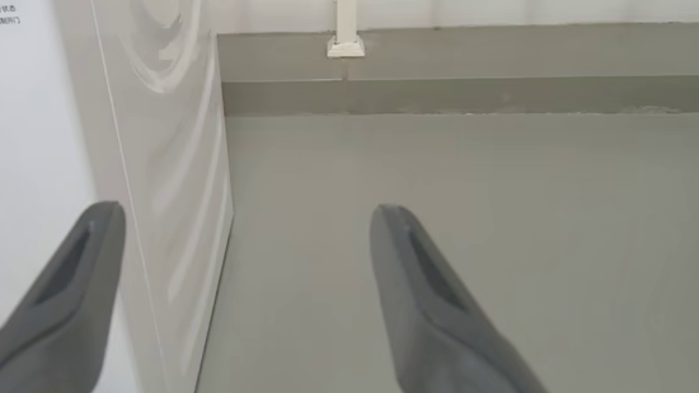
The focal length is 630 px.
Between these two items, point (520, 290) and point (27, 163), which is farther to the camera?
point (520, 290)

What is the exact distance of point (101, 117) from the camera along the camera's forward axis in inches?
14.55

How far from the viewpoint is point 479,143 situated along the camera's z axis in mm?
1142

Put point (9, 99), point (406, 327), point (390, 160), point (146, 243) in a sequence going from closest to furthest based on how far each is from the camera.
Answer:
1. point (406, 327)
2. point (9, 99)
3. point (146, 243)
4. point (390, 160)

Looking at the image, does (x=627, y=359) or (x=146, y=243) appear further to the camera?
(x=627, y=359)

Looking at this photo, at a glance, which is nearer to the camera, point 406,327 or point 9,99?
point 406,327

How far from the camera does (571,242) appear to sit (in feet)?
3.004

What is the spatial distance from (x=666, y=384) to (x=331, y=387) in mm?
347

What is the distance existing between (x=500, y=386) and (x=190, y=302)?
22.90 inches

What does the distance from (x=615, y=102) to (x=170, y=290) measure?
37.47 inches

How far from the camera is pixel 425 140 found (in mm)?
1142

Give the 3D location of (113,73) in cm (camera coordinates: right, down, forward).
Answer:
(-15.5, -8.2, 38.9)

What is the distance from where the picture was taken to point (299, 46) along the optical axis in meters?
1.343

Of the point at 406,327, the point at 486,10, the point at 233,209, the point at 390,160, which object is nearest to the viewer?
the point at 406,327

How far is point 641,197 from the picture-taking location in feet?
3.306

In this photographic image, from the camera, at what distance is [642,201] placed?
0.996m

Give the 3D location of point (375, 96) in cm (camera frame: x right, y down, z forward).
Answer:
(4.5, -19.2, 121.0)

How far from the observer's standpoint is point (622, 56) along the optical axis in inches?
50.23

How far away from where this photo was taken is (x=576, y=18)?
1428 millimetres

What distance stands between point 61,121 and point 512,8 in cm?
124.3

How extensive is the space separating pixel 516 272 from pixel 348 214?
24.6 centimetres

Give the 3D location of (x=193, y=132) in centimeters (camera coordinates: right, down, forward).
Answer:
(-16.6, -6.8, 64.4)

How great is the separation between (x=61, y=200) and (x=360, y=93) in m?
0.888
